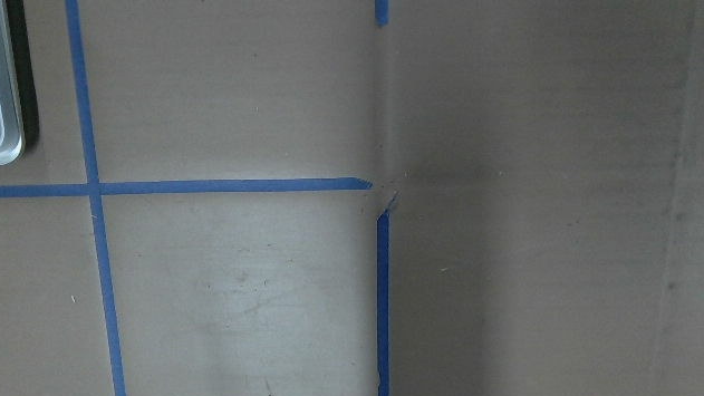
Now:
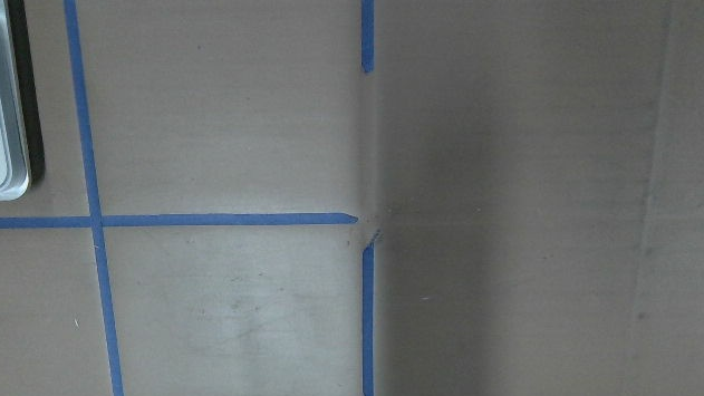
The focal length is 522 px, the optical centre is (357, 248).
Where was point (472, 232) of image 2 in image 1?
[493, 197]
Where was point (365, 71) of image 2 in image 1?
[379, 25]
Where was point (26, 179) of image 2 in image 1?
[19, 143]
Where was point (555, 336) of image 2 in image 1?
[580, 308]
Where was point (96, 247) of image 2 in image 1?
[94, 216]
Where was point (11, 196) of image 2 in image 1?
[3, 161]
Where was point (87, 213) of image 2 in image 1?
[84, 180]
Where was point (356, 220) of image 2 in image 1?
[370, 185]
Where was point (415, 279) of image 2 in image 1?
[433, 248]
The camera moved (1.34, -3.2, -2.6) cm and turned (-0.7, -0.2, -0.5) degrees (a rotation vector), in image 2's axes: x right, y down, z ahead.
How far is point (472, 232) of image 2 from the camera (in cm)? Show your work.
Same point in image 1: (493, 197)
Lens distortion: small
Without the rotation = (493, 197) rotated by (0.7, 0.2, 0.5) degrees = (496, 192)
Disparity in y = 192 - 232 = -40 px
Pixels from centre = 192 - 248 = -56 px
Depth = (focal length * move down - pixels from centre * move ahead) / disparity = (522 * (-3.2) - (-56) * (-2.6)) / (-40) = (-1670.4 - 145.6) / (-40) = -1816 / (-40) = 45.4 cm
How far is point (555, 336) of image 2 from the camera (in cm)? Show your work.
Same point in image 1: (580, 308)
Lens distortion: small
Without the rotation = (580, 308) rotated by (0.7, 0.2, 0.5) degrees = (581, 304)
Disparity in y = 304 - 336 = -32 px
Pixels from centre = 304 - 248 = 56 px
Depth = (focal length * move down - pixels from centre * move ahead) / disparity = (522 * (-3.2) - 56 * (-2.6)) / (-32) = (-1670.4 - (-145.6)) / (-32) = -1524.8 / (-32) = 47.6 cm
